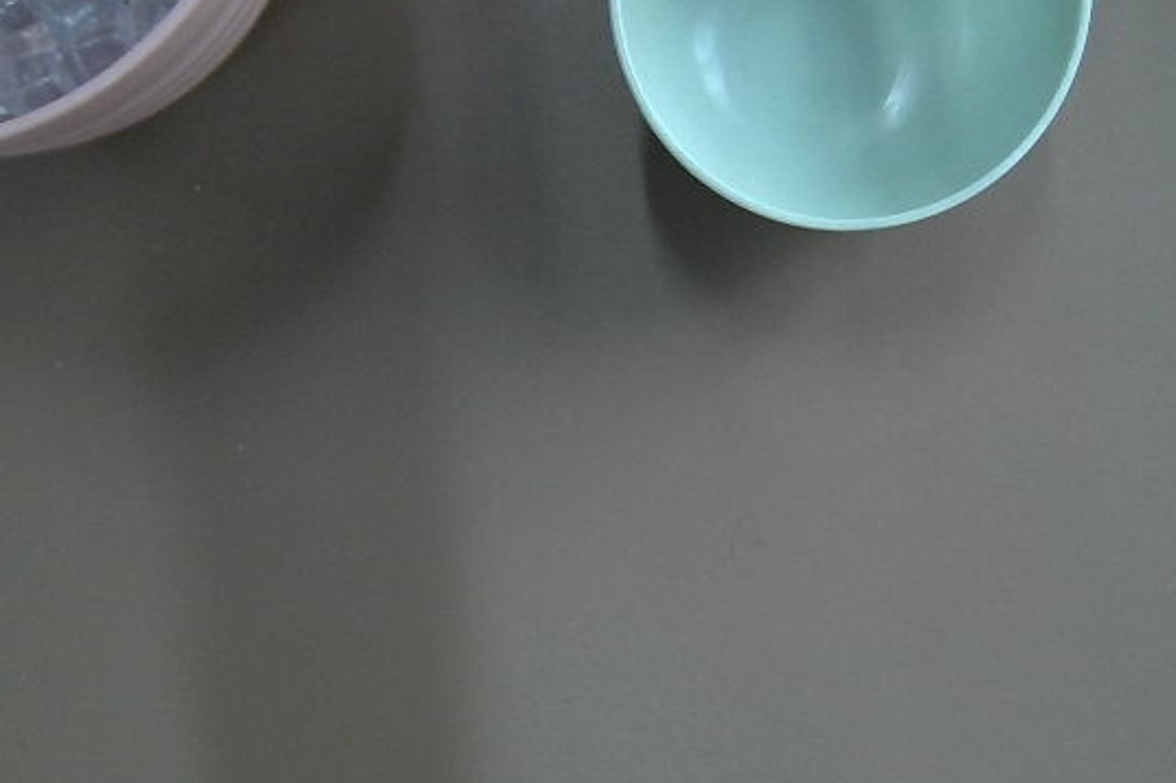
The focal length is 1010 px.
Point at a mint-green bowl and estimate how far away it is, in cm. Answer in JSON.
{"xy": [850, 62], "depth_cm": 33.7}
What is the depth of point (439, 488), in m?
0.348
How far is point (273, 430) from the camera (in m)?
0.346
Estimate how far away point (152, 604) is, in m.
0.348
